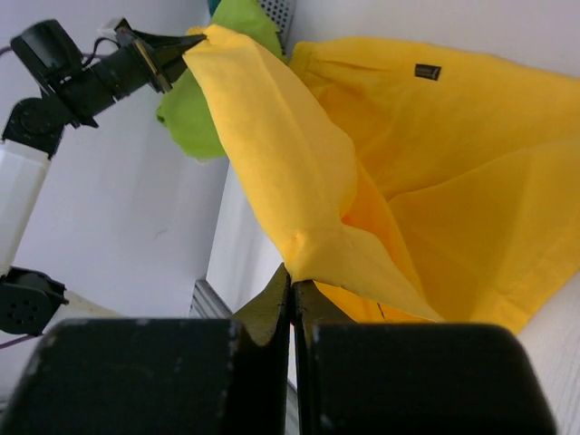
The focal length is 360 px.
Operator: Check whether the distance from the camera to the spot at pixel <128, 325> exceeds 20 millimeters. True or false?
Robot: True
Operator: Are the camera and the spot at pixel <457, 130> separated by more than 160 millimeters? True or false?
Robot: True
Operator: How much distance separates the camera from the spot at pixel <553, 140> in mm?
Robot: 284 millimeters
